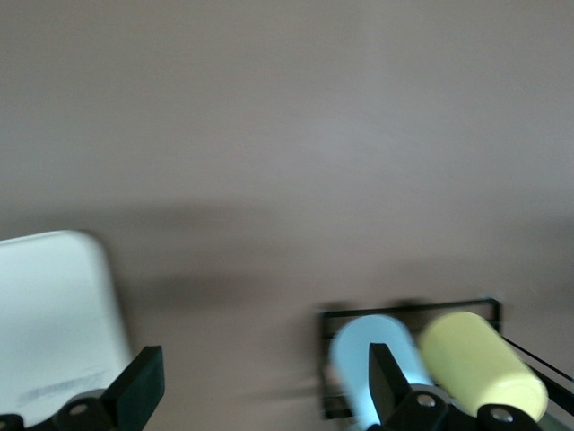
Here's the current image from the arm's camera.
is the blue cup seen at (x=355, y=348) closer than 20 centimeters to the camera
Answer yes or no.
No.
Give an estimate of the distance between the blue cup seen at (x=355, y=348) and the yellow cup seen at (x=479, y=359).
About 10.6 centimeters, straight-line.
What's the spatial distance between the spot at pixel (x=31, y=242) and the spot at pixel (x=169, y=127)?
That's roughly 19.2 centimeters.
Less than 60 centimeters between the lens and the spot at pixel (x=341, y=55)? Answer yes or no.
Yes.
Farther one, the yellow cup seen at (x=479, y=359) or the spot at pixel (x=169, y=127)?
The spot at pixel (x=169, y=127) lies farther out.
